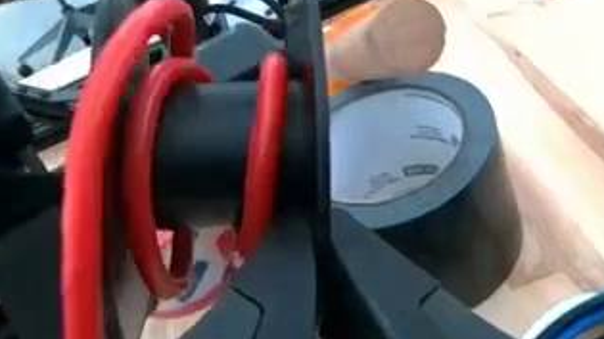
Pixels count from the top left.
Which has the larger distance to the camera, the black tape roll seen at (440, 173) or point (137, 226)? The black tape roll seen at (440, 173), it's more distant.
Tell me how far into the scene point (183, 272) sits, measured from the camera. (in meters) I'd say 0.118 meters.
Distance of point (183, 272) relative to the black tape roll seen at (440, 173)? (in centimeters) roughly 17.3 centimeters
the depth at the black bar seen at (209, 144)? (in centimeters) About 10.6 centimeters from the camera.
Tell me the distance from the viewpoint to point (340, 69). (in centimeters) Its depth is about 32.8 centimeters.
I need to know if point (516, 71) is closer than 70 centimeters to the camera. Yep
